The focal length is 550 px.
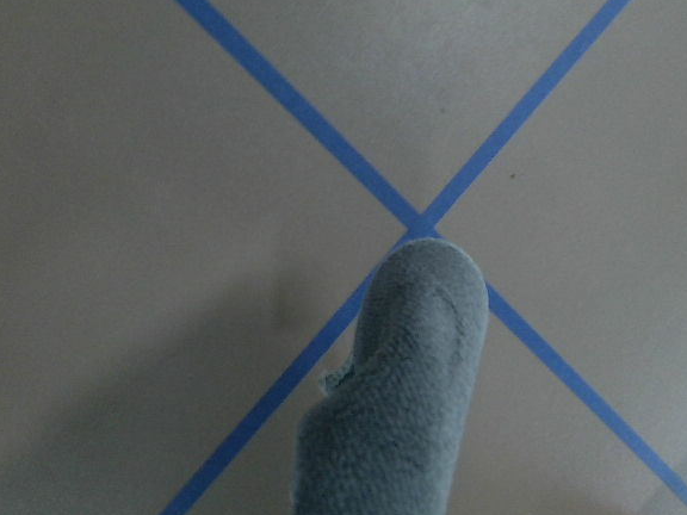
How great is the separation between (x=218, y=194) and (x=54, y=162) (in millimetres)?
68

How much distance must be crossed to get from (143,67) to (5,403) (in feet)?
0.517

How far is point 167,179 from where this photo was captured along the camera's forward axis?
0.248 meters

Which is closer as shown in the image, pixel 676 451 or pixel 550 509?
pixel 550 509

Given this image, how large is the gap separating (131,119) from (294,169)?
7.3 centimetres

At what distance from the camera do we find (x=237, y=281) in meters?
0.263

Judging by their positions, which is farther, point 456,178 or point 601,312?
point 601,312

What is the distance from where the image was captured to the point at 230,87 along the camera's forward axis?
249mm

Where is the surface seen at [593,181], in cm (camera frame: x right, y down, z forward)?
(14.4, -4.4, 31.3)

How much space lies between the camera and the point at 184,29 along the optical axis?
0.240 metres

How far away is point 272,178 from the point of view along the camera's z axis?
0.261 meters

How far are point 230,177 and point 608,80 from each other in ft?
0.710

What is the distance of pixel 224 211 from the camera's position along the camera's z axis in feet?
0.842

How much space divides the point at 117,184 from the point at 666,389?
1.152 feet

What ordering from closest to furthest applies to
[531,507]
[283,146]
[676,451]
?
1. [283,146]
2. [531,507]
3. [676,451]

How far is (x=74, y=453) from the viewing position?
255mm

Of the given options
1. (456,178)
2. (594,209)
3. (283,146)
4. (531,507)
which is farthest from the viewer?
(531,507)

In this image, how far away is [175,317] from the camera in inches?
10.16

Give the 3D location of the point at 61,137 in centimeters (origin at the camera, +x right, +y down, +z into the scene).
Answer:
(-11.8, -5.0, 23.3)

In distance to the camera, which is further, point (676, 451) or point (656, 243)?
point (676, 451)

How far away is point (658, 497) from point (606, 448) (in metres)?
0.067

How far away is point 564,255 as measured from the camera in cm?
31.6

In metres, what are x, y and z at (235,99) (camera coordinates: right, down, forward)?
(-0.049, -0.071, 0.250)
